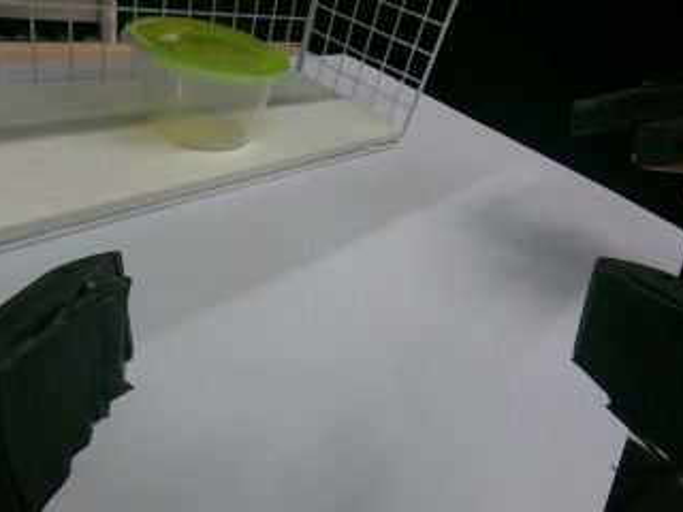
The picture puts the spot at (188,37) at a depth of 32.1 cm.
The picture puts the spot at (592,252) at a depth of 41.6 cm.
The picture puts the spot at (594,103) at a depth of 33.1 cm.
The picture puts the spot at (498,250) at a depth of 36.7 cm.
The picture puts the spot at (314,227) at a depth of 31.5 cm.
